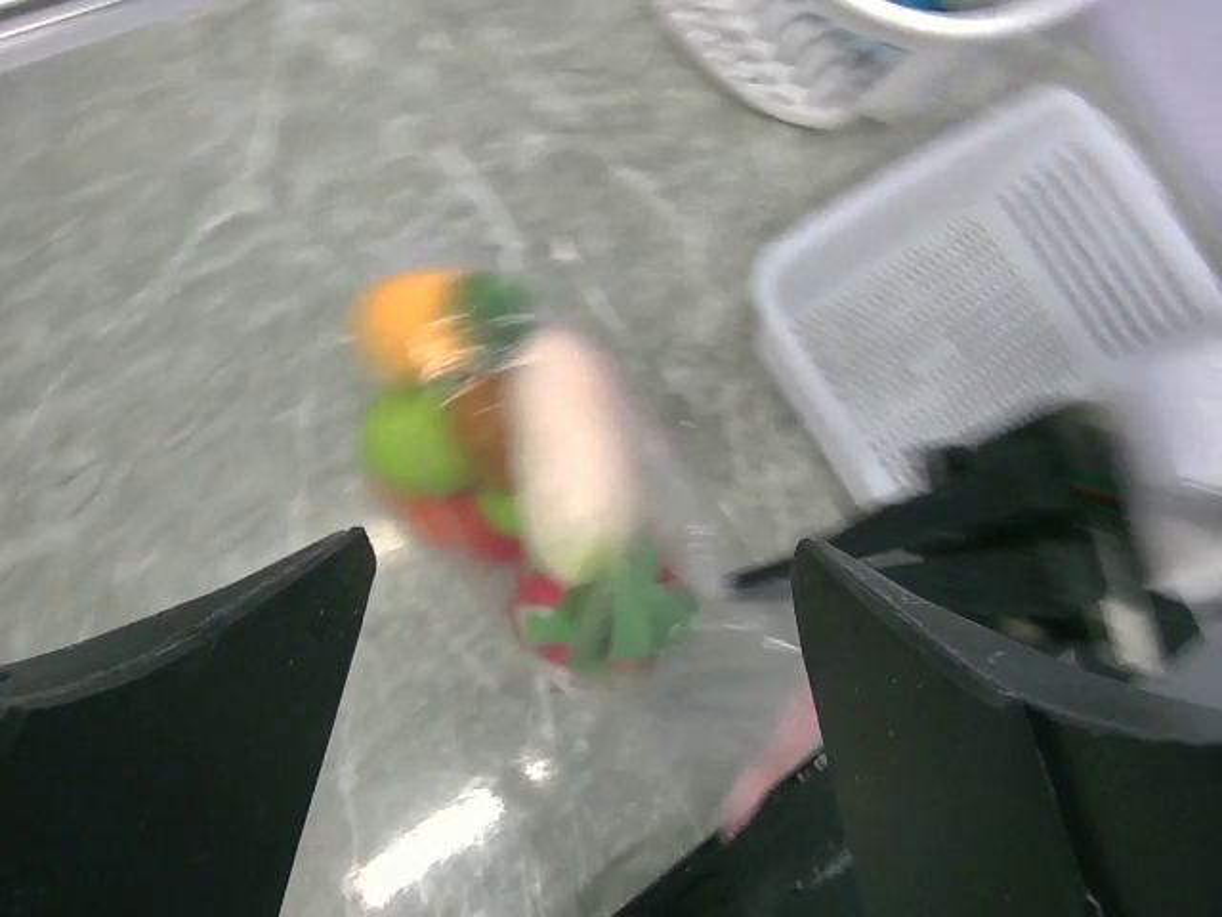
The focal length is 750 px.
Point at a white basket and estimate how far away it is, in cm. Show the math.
Pixel: (982, 285)
Edge pixels: (787, 395), (1160, 185)
Apparent span = √((1160 − 787)² + (395 − 185)²) = 428 px
Real span ≈ 33.8 cm
Distance = focal length × real span ÷ apparent span = 750 × 33.8 ÷ 428 = 59.2 cm
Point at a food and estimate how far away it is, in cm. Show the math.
Pixel: (569, 457)
Edge pixels: (513, 464), (630, 445)
Apparent span = √((630 − 513)² + (464 − 445)²) = 119 px
Real span ≈ 5.6 cm
Distance = focal length × real span ÷ apparent span = 750 × 5.6 ÷ 119 = 35.3 cm
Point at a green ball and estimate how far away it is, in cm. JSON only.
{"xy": [413, 453], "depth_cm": 39.5}
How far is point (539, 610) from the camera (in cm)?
33.0
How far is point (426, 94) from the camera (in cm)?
57.4
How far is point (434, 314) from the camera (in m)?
0.371
